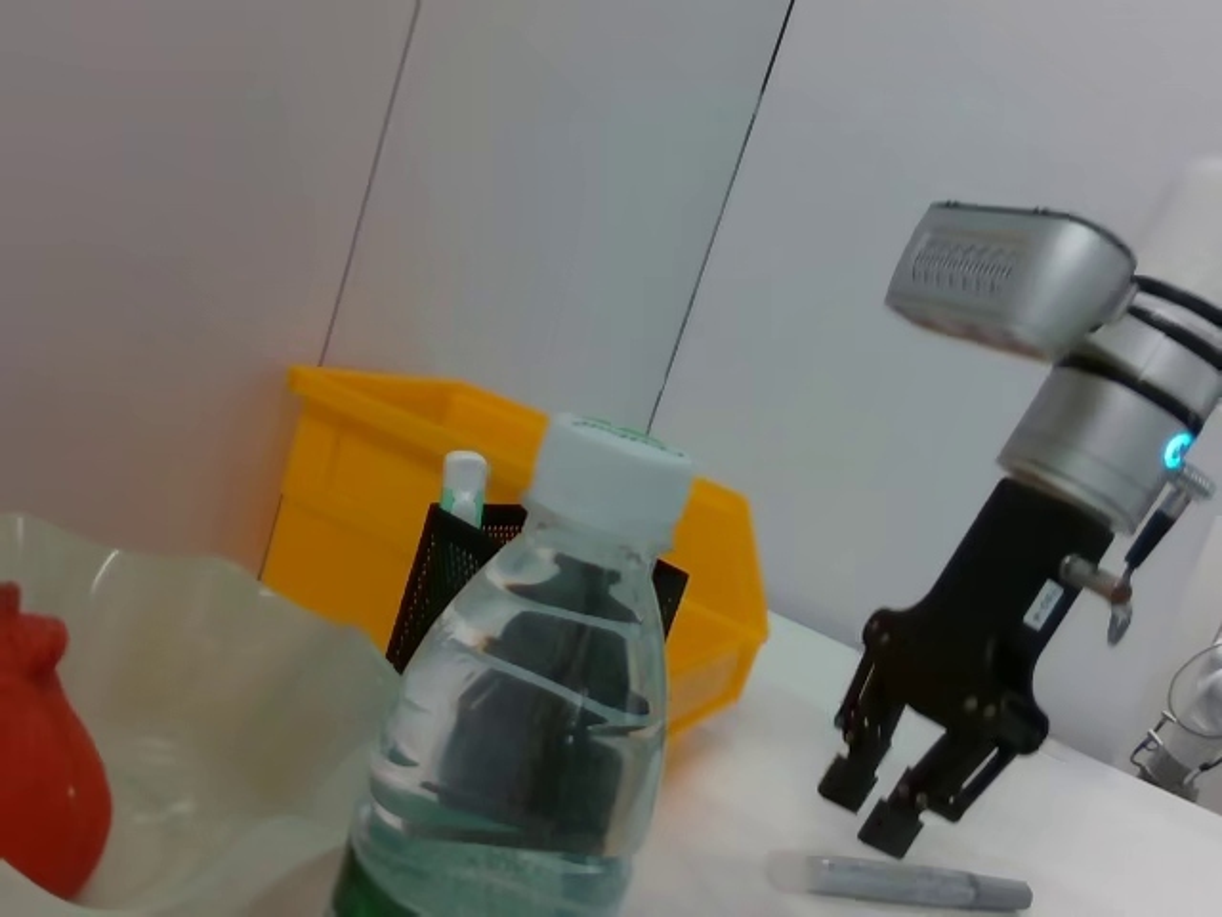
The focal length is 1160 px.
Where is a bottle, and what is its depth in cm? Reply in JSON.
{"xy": [516, 774], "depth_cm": 22.0}
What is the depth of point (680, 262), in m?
0.892
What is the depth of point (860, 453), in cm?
87.9
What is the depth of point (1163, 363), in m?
0.417
